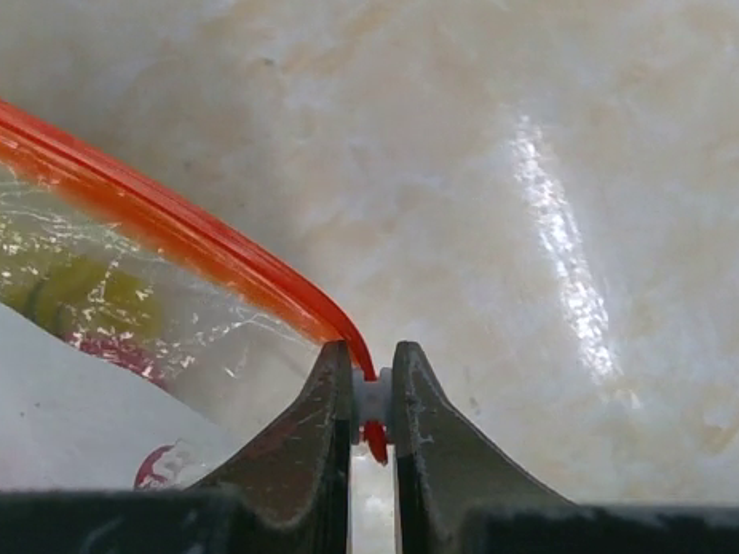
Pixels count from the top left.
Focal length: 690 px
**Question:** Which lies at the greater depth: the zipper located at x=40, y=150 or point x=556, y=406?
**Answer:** Point x=556, y=406.

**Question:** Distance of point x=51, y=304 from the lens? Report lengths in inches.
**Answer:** Approx. 6.2 in.

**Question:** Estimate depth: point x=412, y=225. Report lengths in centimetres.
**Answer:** Approx. 28.2 cm.

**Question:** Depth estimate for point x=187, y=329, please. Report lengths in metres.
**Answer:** Approx. 0.166 m.

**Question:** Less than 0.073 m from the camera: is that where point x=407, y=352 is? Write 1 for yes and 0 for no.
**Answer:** 0

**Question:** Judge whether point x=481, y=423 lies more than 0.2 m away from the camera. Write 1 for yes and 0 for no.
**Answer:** 1

